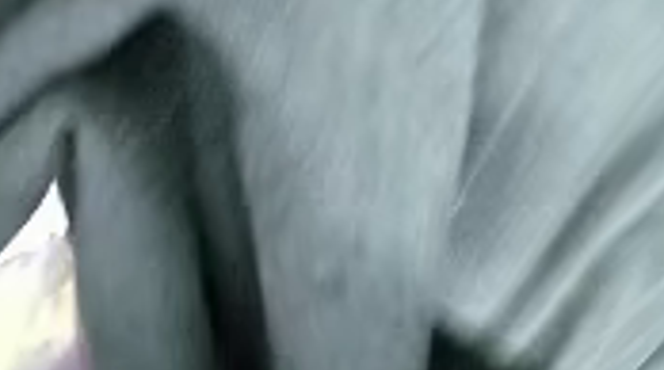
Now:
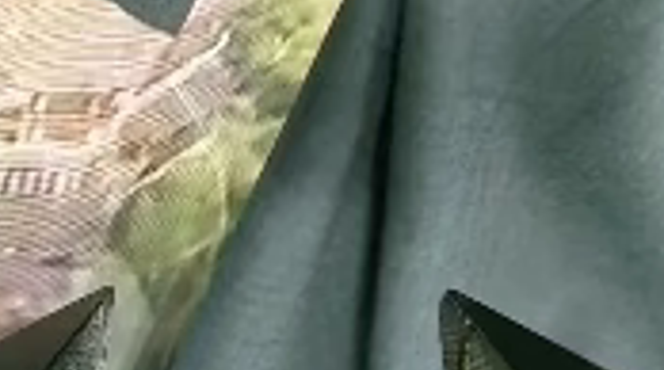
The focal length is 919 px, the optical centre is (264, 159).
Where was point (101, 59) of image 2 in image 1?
out of view
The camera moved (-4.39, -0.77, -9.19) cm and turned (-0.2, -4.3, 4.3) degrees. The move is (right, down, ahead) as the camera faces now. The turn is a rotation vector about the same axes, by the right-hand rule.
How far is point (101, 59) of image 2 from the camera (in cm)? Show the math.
In image 1: out of view, so can't triangulate
Depth by eye ≈ 20.5 cm
